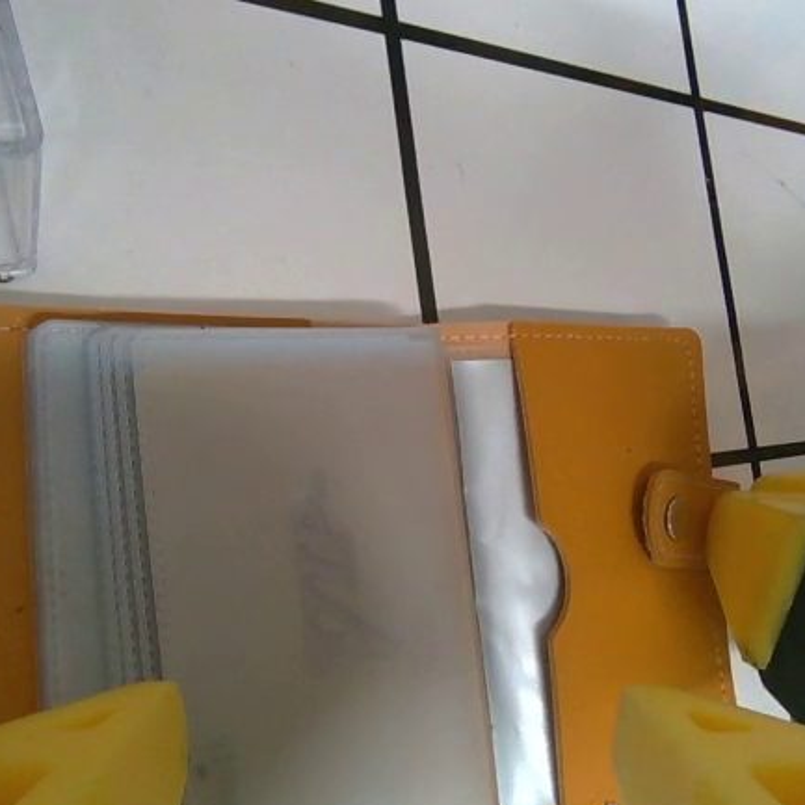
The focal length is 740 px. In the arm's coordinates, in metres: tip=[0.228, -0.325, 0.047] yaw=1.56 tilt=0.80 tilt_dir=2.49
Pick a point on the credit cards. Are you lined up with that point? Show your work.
Credit cards: at (290, 595)
Where the gripper would land, going straight down: (309, 687)
Error right in the picture ≈ -0.003 m
Error up in the picture ≈ 0.014 m
Picture right, in the arm's axes = (cos(yaw), sin(yaw)) = (cos(1.56), sin(1.56)) = (0.011, 1.000)
Picture up, in the arm's axes = (-sin(yaw), cos(yaw)) = (-1.000, 0.011)
Move = error right × picture right + error up × picture up = -0.003 × (0.011, 1.000) + 0.014 × (-1.000, 0.011) = (-0.014, -0.003) m
Target = tip + move = (0.228, -0.325) + (-0.014, -0.003) = (0.214, -0.328) m
Distance to move = √((-0.014)² + (-0.003)²) = 0.014 m
Lined up (within 0.02 m)? 0.014 < 0.02, so yes
